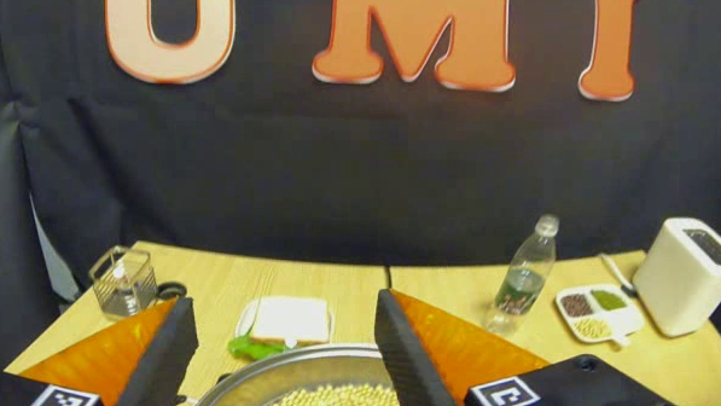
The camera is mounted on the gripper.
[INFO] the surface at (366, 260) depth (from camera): 29.3in.
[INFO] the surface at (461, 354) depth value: 4.2in.
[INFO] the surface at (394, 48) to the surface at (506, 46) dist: 6.5in.
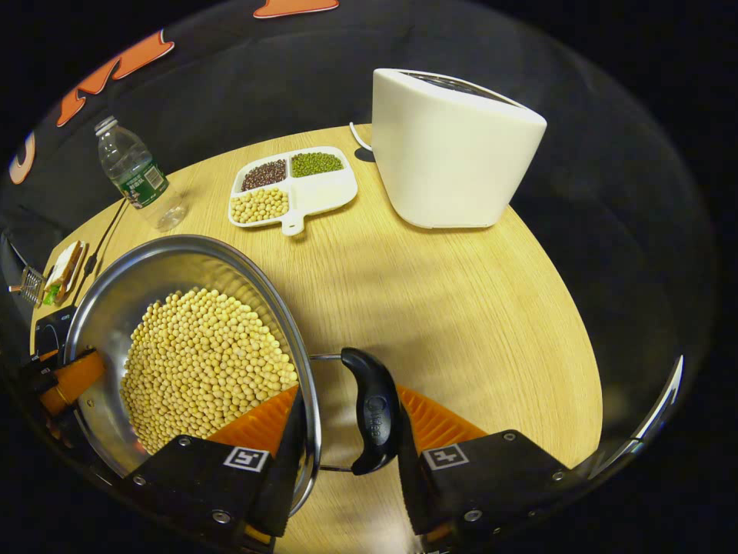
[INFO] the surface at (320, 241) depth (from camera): 9.9in.
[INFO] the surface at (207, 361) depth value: 6.4in.
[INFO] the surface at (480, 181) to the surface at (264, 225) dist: 8.8in.
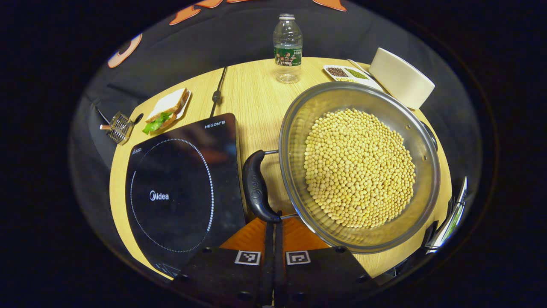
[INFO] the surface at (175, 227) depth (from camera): 4.3in.
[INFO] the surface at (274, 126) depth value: 8.3in.
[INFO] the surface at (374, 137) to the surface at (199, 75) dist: 20.5in.
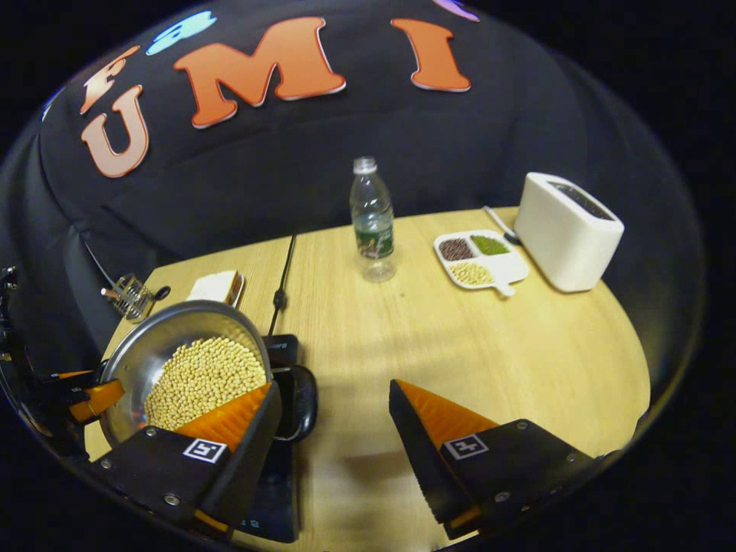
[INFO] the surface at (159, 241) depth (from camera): 19.9in.
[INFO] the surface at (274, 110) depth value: 14.5in.
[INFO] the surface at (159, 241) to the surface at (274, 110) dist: 19.0in.
